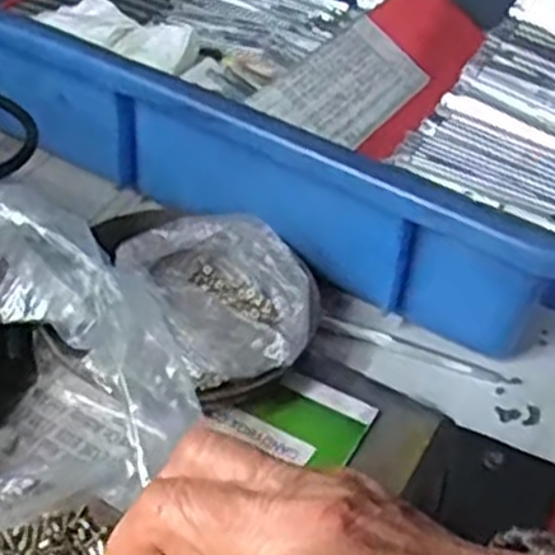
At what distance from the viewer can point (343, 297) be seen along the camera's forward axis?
41.5cm

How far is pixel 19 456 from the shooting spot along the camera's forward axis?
33.0 centimetres

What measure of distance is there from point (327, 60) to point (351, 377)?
0.200 meters

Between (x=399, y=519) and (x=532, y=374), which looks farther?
(x=532, y=374)

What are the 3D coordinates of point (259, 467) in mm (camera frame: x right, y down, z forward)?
(-5, 54, 253)

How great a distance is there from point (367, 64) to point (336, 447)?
0.823 feet

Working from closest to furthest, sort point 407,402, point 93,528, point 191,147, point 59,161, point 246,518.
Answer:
1. point 246,518
2. point 93,528
3. point 407,402
4. point 191,147
5. point 59,161

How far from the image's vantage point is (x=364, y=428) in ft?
1.157

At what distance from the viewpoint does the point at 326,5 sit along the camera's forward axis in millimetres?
626

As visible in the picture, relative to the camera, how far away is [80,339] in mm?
337

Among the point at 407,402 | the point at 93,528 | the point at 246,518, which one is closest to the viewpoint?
the point at 246,518

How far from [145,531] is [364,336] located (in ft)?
0.567

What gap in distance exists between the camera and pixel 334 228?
0.387 m

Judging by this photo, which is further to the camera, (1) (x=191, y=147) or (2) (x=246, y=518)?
(1) (x=191, y=147)

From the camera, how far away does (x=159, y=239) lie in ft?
1.203

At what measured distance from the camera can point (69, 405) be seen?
1.145 ft

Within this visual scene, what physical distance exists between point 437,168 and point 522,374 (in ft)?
0.384

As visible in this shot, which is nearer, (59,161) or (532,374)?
(532,374)

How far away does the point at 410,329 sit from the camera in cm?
39.9

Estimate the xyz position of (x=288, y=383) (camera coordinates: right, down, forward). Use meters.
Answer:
(0.004, 0.043, 0.367)

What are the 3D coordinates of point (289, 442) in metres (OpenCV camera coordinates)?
(0.005, 0.063, 0.345)

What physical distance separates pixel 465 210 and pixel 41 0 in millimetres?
382

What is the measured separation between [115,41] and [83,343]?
0.883 ft
